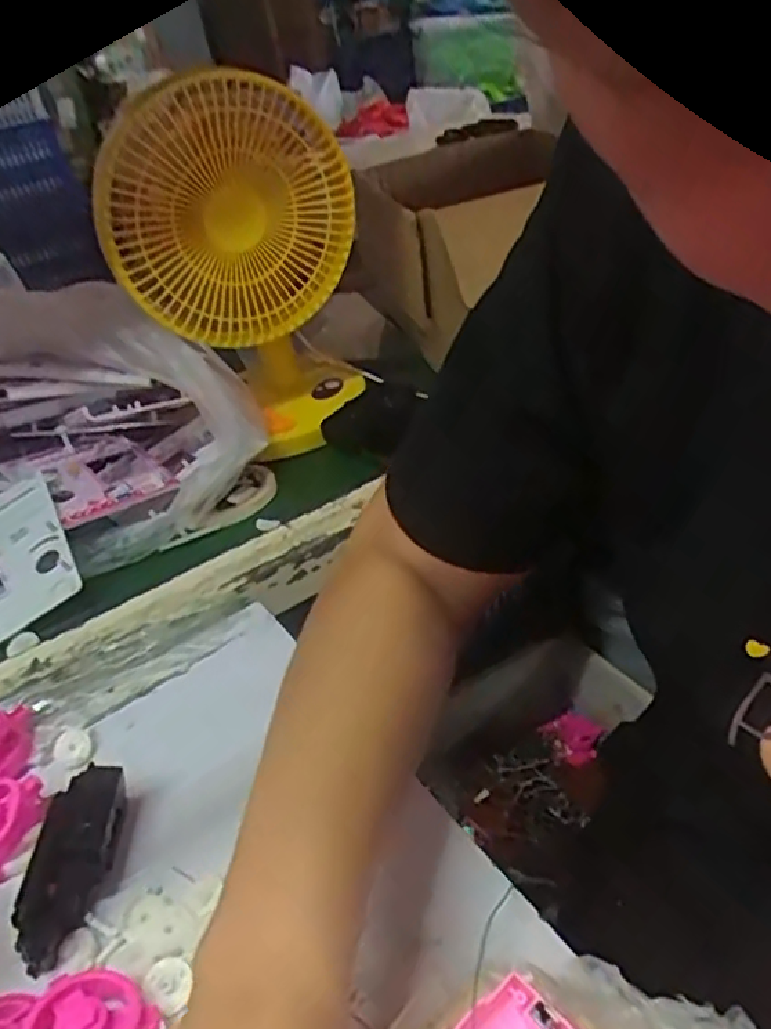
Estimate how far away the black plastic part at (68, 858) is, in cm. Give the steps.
Endpoints: (105, 766), (30, 976)
True span ≈ 11.5 cm
Apparent span = √((105 - 30)² + (976 - 766)²) = 223 px
Focal length ≈ 770 px
Distance = focal length · true span / apparent span = 770 · 11.5 / 223 = 39.7 cm
